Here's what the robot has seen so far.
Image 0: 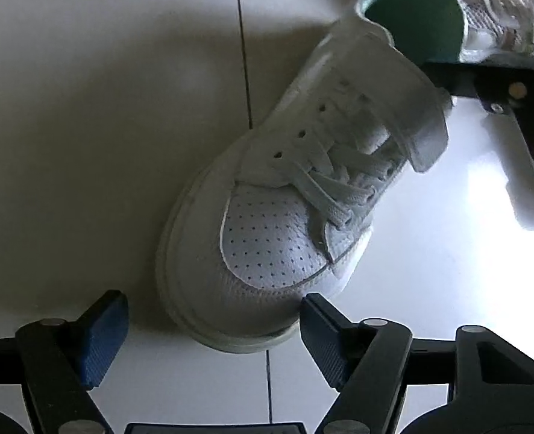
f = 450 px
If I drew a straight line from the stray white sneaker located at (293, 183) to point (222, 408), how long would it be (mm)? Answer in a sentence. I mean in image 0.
A string stretched from the stray white sneaker located at (293, 183) to point (222, 408) would measure 99 millimeters.

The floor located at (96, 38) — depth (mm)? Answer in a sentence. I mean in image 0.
Measured from the camera, the floor located at (96, 38) is 191 millimeters away.

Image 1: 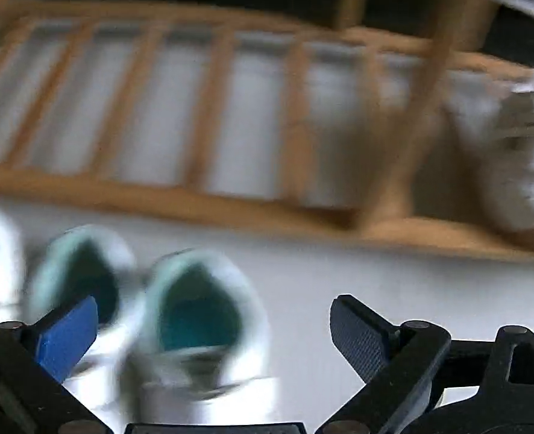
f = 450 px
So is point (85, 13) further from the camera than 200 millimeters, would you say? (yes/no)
yes

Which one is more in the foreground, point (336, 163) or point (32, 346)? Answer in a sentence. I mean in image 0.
Between point (336, 163) and point (32, 346), the one that comes first in depth is point (32, 346).

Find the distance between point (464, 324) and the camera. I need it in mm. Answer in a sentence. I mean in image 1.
Judging by eye, point (464, 324) is 313 millimeters from the camera.

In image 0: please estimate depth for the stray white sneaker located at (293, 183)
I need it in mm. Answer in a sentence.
The stray white sneaker located at (293, 183) lies at roughly 172 millimeters from the camera.

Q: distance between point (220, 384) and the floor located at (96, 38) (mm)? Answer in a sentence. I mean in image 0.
Between point (220, 384) and the floor located at (96, 38), the distance is 166 millimeters.

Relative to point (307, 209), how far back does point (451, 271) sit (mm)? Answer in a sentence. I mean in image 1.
How much farther point (451, 271) is than point (307, 209) from the camera: 47 millimeters.

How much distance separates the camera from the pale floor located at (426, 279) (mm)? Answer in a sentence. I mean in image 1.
The image puts the pale floor located at (426, 279) at a depth of 328 millimeters.

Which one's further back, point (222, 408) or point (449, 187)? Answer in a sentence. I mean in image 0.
Between point (449, 187) and point (222, 408), the one that lies farther from the camera is point (449, 187).

